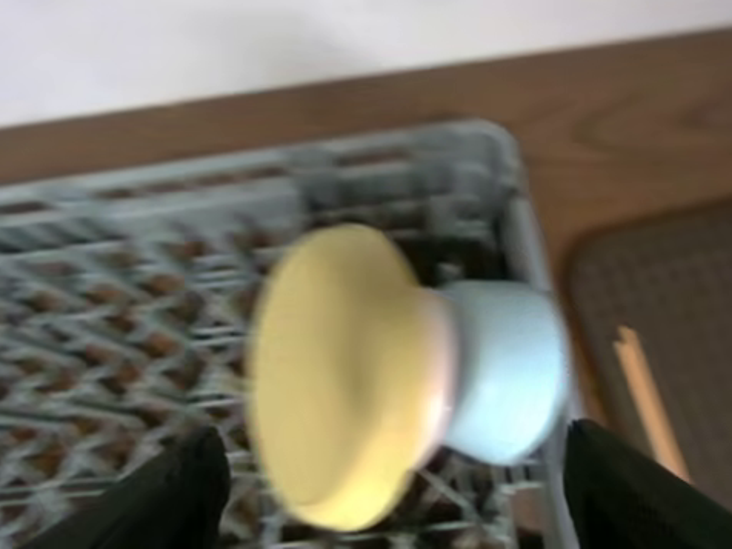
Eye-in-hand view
Looking through the camera, the yellow plate is about 27.1 cm away.
The breadth of the light blue bowl is about 6.4 cm.
From one end to the other, the light blue bowl is roughly 10.8 cm.
